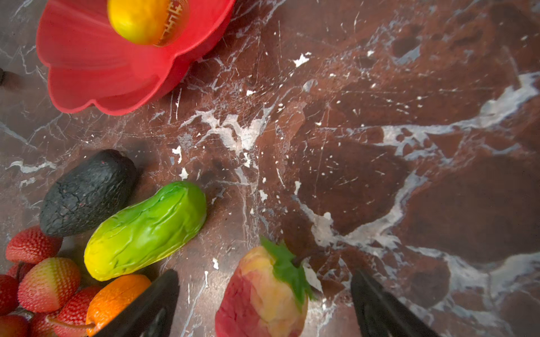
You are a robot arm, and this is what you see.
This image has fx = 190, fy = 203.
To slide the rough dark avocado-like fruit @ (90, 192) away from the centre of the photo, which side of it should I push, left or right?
Right
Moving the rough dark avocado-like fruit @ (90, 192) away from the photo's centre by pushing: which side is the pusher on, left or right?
Right
